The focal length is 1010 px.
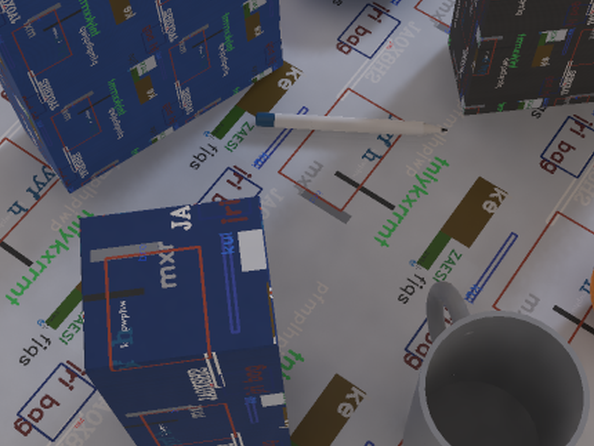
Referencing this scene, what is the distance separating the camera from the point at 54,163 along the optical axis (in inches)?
24.50

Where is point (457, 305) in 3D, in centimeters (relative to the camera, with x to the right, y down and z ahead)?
(8.2, 4.2, 51.3)

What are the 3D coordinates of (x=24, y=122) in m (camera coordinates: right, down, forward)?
(-0.172, -0.063, 0.641)

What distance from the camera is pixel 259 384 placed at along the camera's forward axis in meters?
0.433

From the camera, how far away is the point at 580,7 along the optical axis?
58.1cm

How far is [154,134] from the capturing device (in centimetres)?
66.4

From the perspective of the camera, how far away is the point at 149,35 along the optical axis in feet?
1.906

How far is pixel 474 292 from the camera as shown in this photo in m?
0.620

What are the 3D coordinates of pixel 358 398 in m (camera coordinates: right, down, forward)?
(0.036, 0.103, 0.593)

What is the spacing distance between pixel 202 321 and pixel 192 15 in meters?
0.253

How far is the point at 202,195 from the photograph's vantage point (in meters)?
0.655

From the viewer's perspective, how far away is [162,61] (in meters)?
0.608

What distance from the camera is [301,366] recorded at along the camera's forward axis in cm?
60.2
